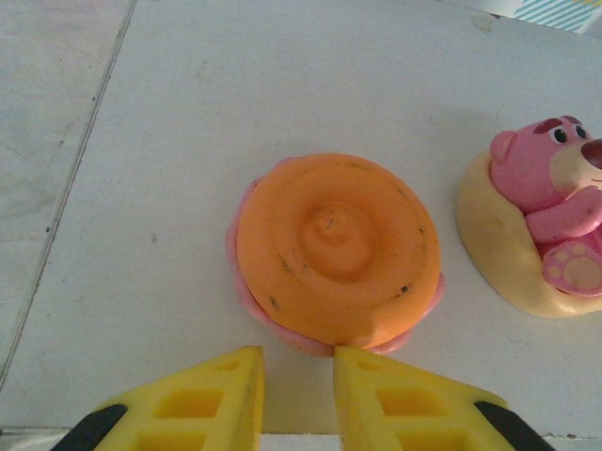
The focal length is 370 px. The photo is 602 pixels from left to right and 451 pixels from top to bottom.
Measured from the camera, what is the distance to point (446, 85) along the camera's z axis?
0.160m

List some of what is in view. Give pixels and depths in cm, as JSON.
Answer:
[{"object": "round orange disc", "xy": [334, 249], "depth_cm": 9.7}]

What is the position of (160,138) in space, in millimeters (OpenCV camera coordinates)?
(-44, -29, 120)

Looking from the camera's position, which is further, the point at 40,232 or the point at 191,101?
the point at 40,232

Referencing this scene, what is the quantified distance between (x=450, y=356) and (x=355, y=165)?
6.3cm

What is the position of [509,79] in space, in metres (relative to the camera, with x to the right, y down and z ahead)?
(0.100, -0.069, 0.171)

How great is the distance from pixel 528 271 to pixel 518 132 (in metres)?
0.044

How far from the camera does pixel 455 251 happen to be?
0.124 meters

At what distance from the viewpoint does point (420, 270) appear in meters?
0.098

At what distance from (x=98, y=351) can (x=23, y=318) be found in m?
0.020

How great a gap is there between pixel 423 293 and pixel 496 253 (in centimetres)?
3.6

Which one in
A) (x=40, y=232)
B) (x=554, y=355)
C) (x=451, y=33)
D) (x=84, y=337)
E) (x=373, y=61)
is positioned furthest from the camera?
(x=40, y=232)

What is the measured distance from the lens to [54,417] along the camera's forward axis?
83 millimetres

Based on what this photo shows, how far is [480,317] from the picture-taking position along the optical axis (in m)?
0.115

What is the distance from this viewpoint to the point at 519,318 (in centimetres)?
11.8

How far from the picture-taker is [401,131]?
142mm

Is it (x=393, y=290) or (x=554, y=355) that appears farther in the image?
(x=554, y=355)

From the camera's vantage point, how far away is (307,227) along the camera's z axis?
9.8cm
